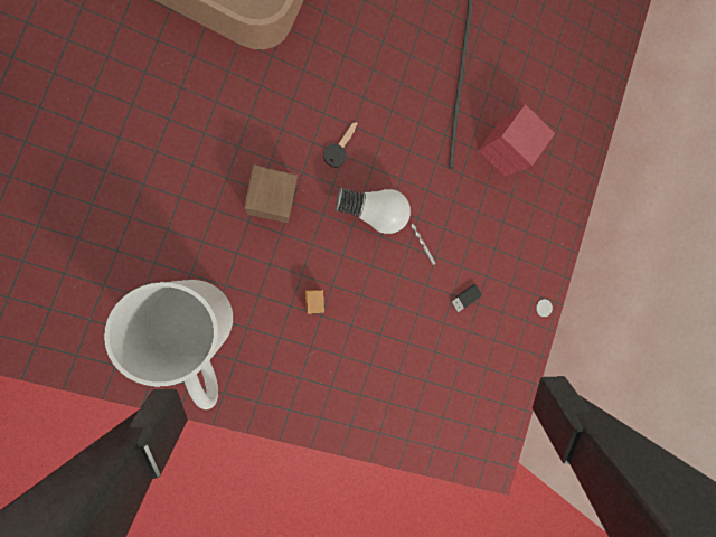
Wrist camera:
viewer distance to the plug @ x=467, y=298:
16.0in
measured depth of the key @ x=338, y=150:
14.9in
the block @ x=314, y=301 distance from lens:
13.9in
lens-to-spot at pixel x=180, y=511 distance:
45.3in
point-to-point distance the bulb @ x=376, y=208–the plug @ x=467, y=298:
6.0in
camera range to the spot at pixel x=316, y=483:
49.0in
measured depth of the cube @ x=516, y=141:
14.8in
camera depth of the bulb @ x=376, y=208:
13.8in
